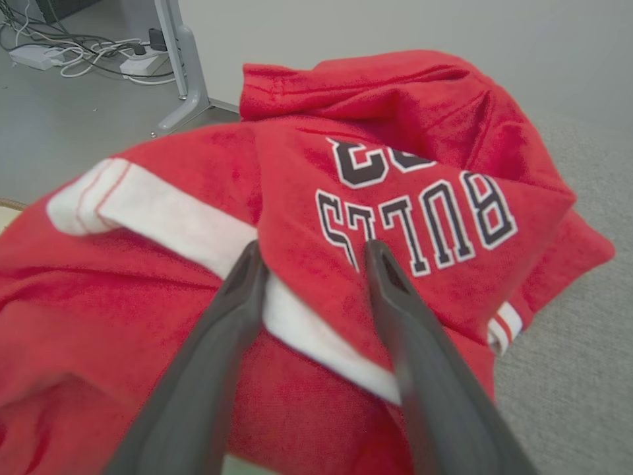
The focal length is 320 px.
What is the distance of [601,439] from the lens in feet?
0.39

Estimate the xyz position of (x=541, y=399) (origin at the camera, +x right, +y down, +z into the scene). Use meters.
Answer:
(0.091, 0.066, 0.127)

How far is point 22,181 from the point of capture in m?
0.74

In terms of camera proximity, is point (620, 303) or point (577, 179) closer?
point (620, 303)

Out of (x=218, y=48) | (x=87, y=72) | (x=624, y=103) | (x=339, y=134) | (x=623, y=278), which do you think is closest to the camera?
(x=339, y=134)

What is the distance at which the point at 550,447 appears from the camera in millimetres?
117

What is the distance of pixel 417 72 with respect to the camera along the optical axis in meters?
0.12

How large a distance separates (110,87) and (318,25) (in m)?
0.76

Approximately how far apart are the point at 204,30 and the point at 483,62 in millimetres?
574

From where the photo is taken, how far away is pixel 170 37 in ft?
2.40

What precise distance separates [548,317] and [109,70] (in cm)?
131.7

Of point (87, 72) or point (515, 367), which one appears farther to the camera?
point (87, 72)

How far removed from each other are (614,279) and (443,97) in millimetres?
138

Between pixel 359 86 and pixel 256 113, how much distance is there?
0.04 meters

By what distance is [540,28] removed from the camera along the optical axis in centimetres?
43.6

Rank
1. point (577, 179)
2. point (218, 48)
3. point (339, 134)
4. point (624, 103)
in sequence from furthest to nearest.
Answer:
point (218, 48) > point (624, 103) > point (577, 179) > point (339, 134)

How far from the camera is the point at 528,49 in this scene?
1.515 ft

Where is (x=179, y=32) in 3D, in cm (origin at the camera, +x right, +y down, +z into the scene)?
(-31.5, -47.0, 72.2)

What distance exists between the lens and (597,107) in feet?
1.54

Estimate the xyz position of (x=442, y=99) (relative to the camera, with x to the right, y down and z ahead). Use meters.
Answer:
(0.047, -0.052, 0.118)

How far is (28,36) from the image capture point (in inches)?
46.23

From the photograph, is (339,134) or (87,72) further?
(87,72)

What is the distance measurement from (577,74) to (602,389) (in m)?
0.53
